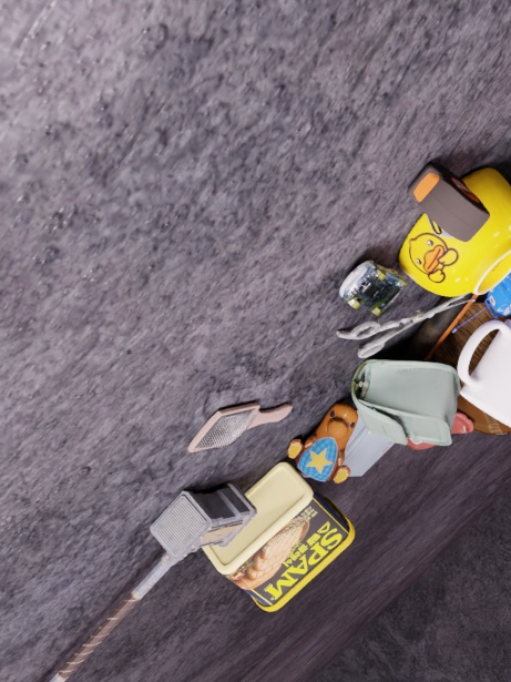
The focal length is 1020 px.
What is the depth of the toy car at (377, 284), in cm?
83.4
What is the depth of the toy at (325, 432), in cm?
109.3
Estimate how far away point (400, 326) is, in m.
0.946
